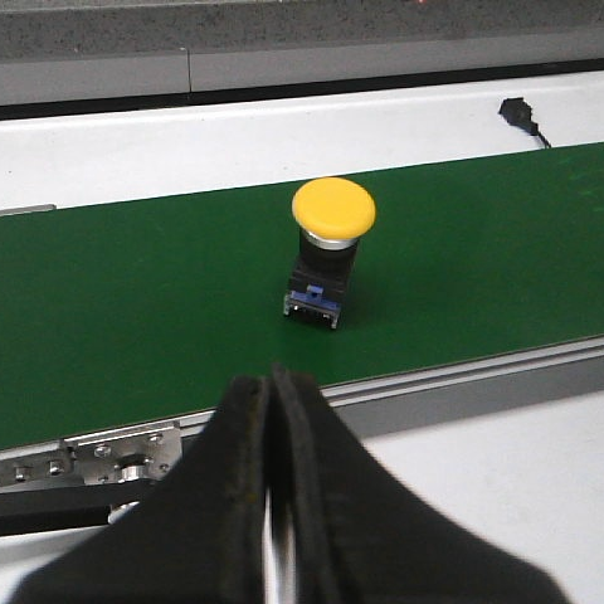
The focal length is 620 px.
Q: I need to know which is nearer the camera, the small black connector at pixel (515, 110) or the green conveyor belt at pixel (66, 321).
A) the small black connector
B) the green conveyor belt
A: B
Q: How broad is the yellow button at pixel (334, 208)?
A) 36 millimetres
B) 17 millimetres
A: A
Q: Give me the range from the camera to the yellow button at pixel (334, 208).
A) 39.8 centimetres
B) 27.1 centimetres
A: B
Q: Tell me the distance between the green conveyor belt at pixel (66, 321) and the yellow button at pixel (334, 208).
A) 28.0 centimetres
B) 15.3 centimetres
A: B
